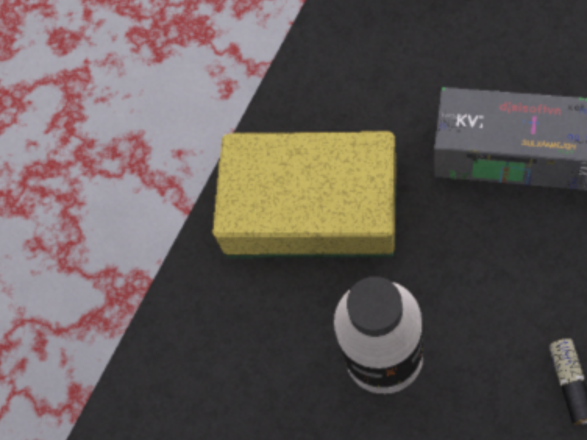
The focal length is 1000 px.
Question: Which one is farther, camera-wise: the bottle at pixel (380, 334) or point (203, 141)?
Answer: The farther one is point (203, 141).

Question: How far off is point (519, 119) from whoever took this picture?
Answer: It's about 63.1 centimeters away.

Question: How much distance separates the camera from the sponge at pixel (306, 195)?
Answer: Close to 63.3 centimeters.

Question: how far away is the bottle at pixel (380, 334) from the sponge at pixel (306, 195)
Answer: Around 13.0 centimeters, point to point.

